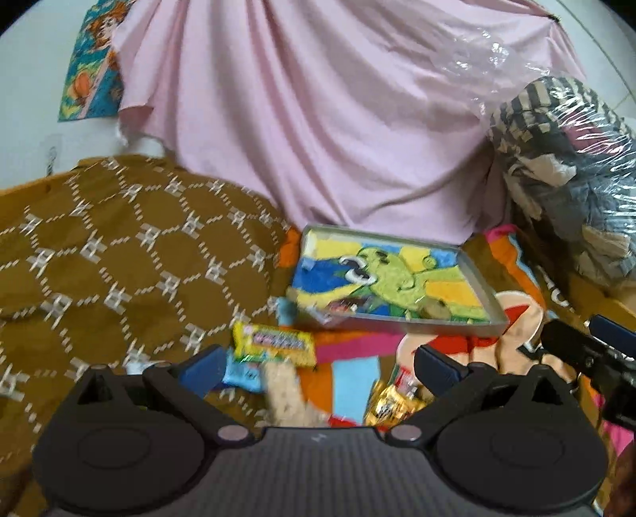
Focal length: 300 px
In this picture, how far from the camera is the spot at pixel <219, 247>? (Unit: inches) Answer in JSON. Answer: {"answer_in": 15.8}
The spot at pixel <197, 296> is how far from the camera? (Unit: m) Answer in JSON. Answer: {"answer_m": 0.353}
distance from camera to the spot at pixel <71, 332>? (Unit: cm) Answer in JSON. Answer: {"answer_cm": 20.3}
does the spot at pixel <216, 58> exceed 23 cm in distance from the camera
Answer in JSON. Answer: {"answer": true}
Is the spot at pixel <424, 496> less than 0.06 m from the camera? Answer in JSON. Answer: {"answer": true}
